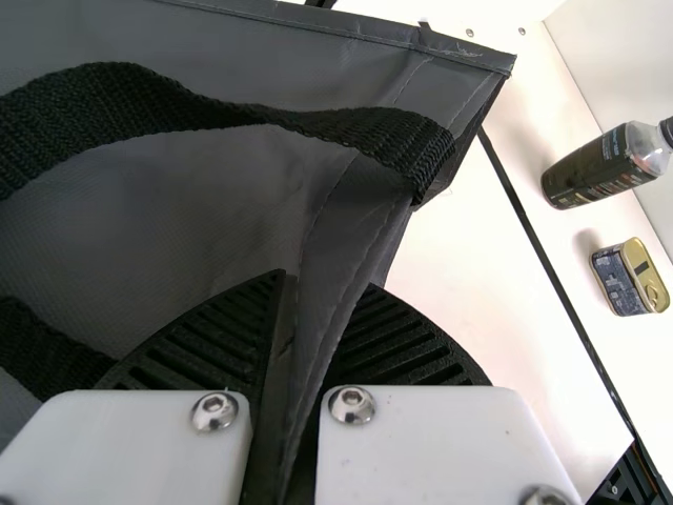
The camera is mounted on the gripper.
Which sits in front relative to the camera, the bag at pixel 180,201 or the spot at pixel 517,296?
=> The bag at pixel 180,201
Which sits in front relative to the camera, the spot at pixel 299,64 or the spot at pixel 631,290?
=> The spot at pixel 299,64
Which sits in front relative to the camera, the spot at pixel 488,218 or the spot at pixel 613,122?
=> The spot at pixel 488,218
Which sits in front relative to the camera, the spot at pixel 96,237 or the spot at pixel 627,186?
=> The spot at pixel 96,237
